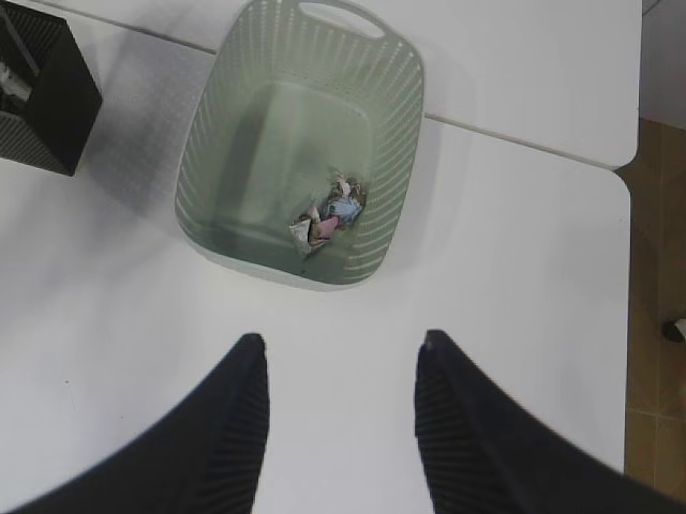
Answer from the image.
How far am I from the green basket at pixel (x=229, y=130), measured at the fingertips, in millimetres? 359
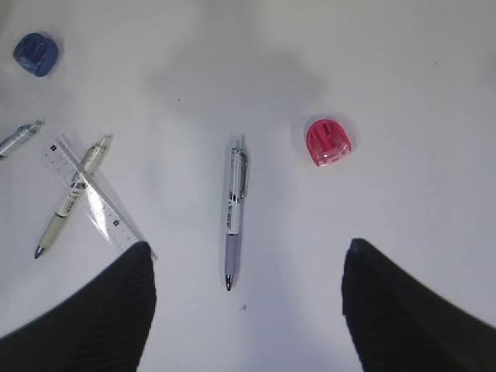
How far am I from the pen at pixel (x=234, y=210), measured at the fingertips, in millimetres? 250
